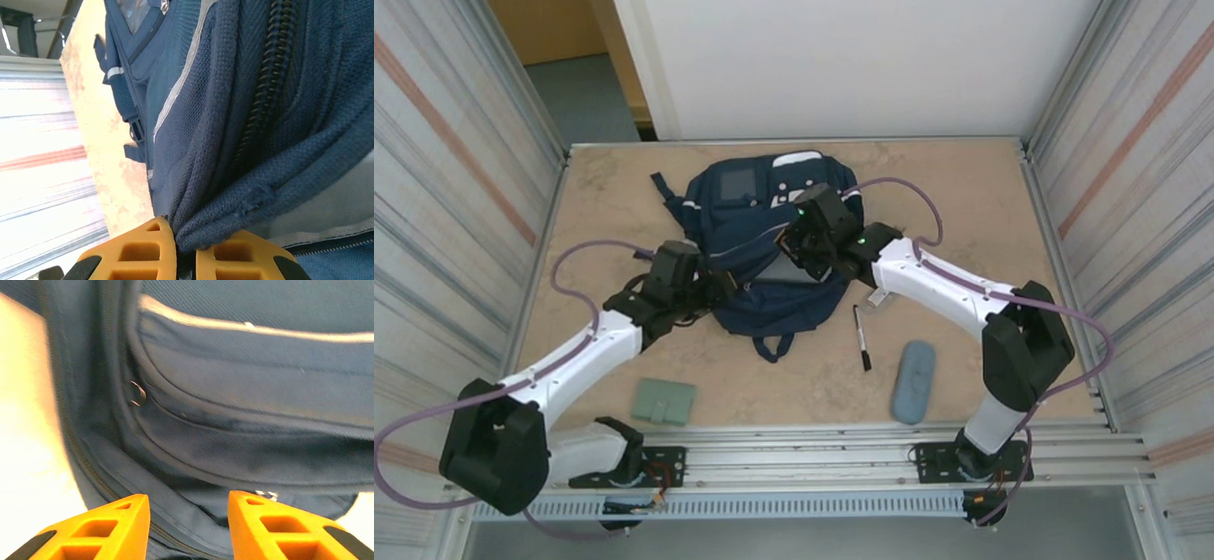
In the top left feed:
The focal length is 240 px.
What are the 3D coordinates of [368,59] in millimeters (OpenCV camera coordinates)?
(47, -21, 63)

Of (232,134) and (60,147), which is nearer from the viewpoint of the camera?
(232,134)

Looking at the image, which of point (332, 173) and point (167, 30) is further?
point (167, 30)

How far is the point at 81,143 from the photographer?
64.8 cm

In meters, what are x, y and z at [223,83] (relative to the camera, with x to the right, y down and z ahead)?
(0.010, -0.015, 0.064)

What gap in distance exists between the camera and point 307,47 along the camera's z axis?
0.07 m

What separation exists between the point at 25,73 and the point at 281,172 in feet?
2.37

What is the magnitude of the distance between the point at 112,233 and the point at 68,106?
35.5 cm

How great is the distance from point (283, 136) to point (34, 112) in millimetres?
669

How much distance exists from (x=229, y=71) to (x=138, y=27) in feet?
0.85

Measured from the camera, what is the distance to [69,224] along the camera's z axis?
57.6 centimetres

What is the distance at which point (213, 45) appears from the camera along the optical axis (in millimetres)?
64

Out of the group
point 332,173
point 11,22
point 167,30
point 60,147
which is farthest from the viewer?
point 11,22

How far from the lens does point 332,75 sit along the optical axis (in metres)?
0.07

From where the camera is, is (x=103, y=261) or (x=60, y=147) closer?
(x=103, y=261)

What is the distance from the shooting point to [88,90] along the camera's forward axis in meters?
0.54

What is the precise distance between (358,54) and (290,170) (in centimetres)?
3.6

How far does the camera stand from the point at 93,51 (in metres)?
0.50

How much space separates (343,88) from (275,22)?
0.03 meters

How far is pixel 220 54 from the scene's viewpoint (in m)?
0.06

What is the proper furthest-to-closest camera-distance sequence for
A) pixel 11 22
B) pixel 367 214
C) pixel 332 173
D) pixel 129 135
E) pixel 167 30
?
pixel 11 22
pixel 129 135
pixel 167 30
pixel 367 214
pixel 332 173

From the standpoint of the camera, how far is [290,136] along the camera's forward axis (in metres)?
0.07

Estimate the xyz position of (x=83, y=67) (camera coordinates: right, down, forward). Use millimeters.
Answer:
(-232, -163, 542)
